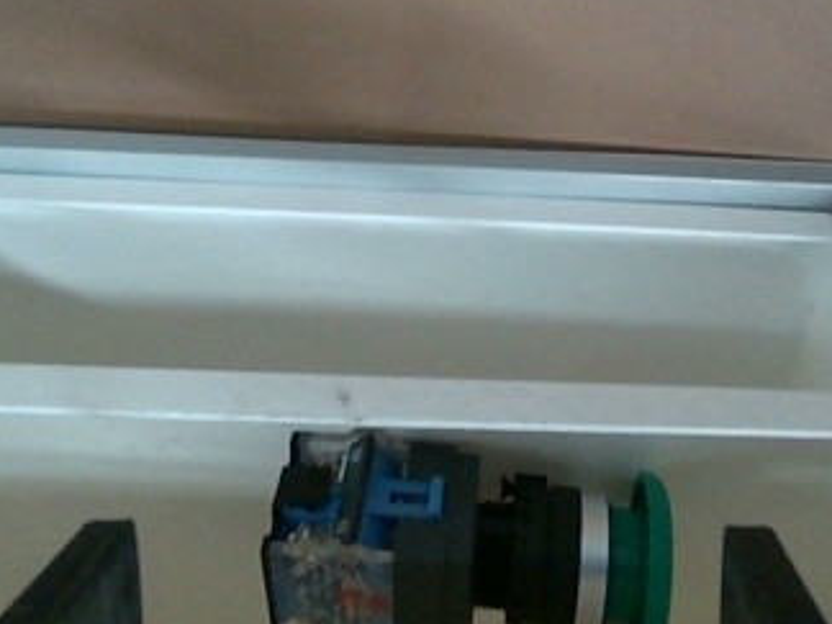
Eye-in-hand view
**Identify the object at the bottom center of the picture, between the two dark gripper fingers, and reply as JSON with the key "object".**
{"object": "push button switch"}

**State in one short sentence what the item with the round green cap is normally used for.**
It is pressed by hand to switch or start electrical equipment.

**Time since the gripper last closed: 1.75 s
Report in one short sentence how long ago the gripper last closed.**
The gripper last closed 1.75 s ago.

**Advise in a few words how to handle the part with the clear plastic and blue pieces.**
Grip gently; avoid squeezing the clear plastic.

**Distance from the end of the fingers to the point at pixel (360, 350), please. Report lengths in cm.**
11.2

